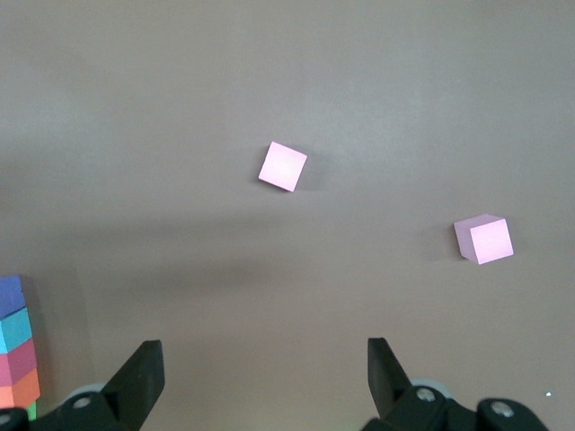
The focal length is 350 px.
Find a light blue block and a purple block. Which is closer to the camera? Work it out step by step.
Light blue block: at (14, 325), depth ~ 61.2 cm
Purple block: at (483, 240), depth ~ 55.6 cm
Depths: 55.6 < 61.2
Answer: purple block
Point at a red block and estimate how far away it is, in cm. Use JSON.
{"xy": [16, 363], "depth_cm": 60.9}
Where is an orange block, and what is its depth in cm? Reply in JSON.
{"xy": [22, 394], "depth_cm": 61.7}
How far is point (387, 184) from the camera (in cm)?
60.4
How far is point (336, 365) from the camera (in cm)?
64.8
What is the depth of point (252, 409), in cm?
66.1
